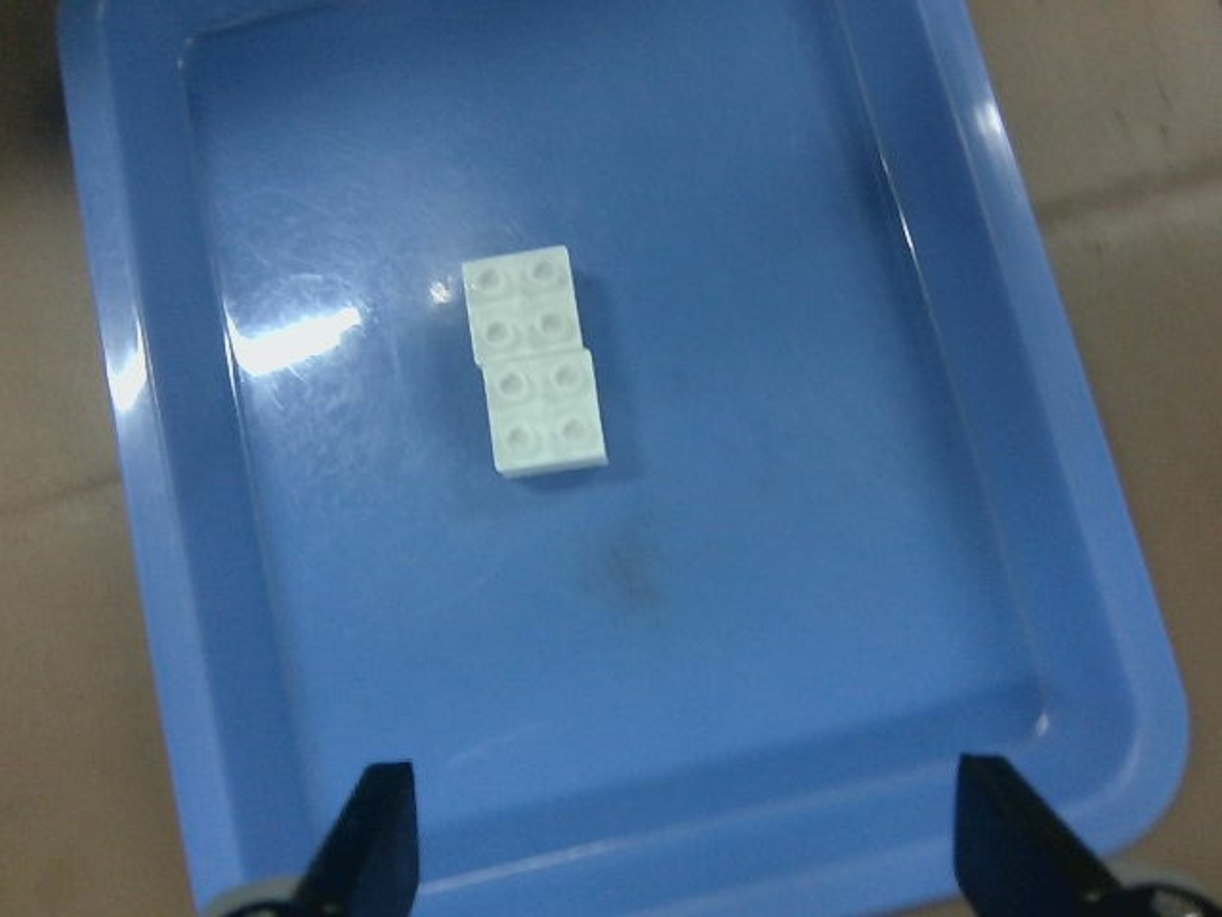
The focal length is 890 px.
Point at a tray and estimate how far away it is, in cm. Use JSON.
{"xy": [680, 679], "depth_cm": 26.2}
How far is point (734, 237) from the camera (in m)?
0.28
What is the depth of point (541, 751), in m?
0.26
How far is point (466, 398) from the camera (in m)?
0.28
